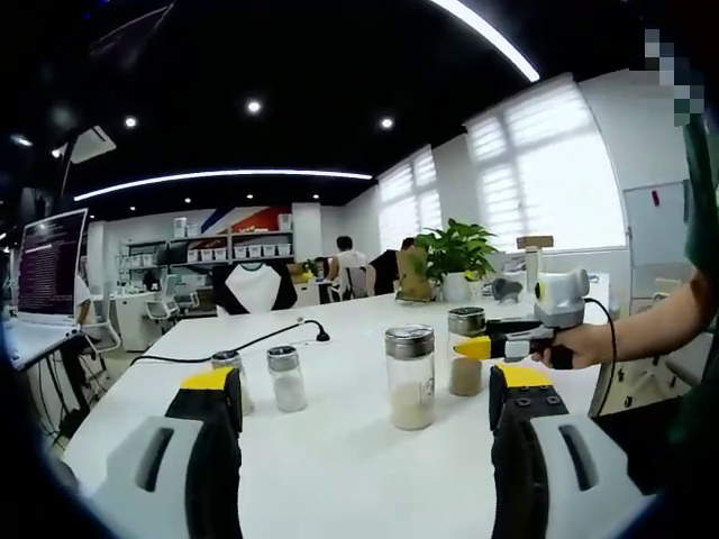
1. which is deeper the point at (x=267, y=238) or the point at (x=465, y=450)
the point at (x=267, y=238)
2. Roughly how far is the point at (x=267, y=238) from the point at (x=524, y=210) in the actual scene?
187.5 in
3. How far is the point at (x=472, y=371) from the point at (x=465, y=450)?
4.8 in
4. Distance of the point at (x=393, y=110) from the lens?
103.1 in
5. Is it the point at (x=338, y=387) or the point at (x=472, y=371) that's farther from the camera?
the point at (x=338, y=387)
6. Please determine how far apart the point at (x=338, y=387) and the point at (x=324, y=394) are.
1.2 in
